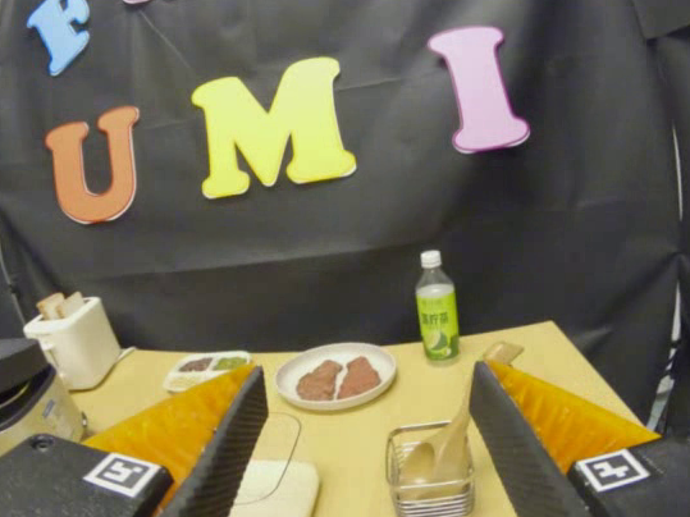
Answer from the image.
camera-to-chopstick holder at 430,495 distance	30 cm
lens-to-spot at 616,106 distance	70 cm
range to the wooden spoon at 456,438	34 cm
